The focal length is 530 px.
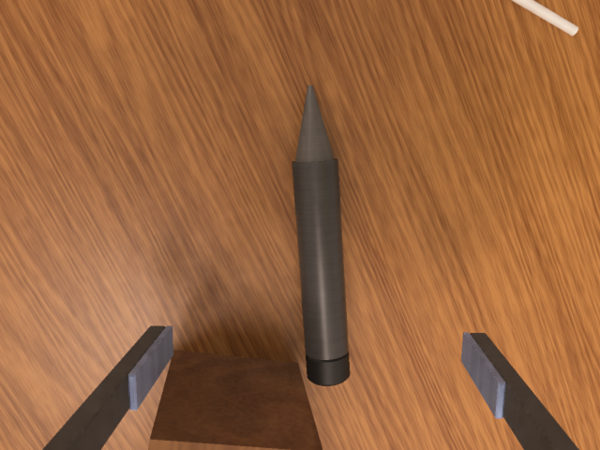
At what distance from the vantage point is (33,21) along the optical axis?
6.95 inches

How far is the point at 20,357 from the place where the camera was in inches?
7.66

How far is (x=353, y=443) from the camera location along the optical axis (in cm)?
21.7

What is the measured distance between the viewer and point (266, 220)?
0.647ft

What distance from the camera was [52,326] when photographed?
0.636 feet

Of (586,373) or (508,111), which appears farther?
(586,373)

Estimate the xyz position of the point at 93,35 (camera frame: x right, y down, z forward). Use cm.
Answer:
(-6.9, -6.3, 17.9)

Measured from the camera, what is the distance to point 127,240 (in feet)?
0.630

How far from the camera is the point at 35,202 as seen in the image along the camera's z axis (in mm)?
186

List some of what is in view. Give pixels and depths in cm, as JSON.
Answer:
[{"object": "marker", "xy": [321, 250], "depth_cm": 18.5}]

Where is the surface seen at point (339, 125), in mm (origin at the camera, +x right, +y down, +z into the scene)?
(15, -37, 194)

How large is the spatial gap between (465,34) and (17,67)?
0.514ft

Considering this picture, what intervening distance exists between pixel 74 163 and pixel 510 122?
0.529 feet

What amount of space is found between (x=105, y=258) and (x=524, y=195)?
162mm

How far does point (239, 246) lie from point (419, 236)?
70 millimetres

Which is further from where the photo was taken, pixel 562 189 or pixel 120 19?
pixel 562 189

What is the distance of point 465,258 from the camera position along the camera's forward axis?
0.688 ft

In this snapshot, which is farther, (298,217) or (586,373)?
(586,373)
